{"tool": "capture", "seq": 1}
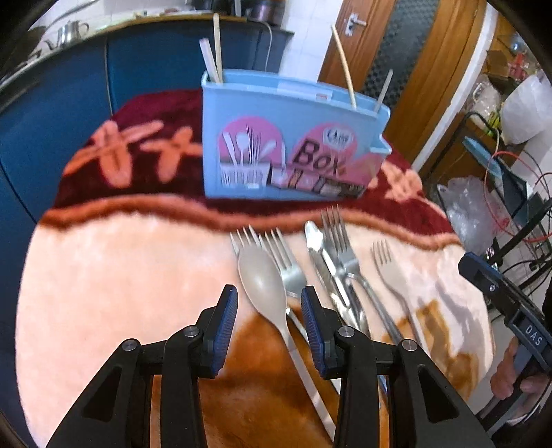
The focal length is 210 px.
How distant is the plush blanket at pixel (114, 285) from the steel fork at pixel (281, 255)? approx. 13.6 cm
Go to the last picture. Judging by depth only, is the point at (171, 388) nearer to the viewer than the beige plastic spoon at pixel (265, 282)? yes
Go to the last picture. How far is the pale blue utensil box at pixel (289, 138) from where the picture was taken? approx. 15.5 cm
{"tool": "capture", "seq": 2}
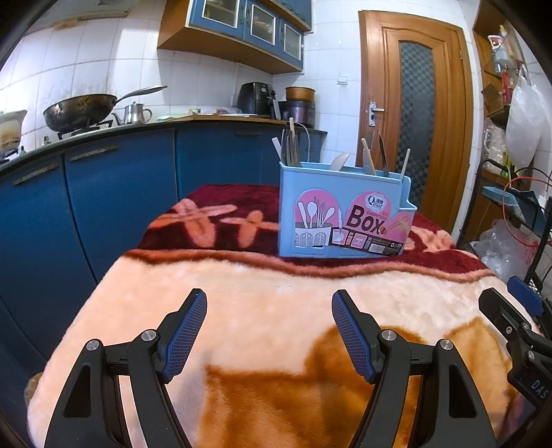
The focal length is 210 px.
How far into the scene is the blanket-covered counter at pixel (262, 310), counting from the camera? approx. 17.7 cm
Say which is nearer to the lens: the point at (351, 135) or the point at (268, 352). the point at (268, 352)
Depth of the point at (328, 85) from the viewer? approx. 131.3 cm
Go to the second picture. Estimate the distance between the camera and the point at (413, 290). approx. 19.8 cm
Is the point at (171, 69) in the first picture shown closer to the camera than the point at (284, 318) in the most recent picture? no
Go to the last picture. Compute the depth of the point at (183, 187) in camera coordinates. approx. 71.2 cm
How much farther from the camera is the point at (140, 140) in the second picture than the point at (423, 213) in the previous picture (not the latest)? 25.3 cm
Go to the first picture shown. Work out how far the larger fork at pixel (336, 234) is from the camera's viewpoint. approx. 19.2 cm
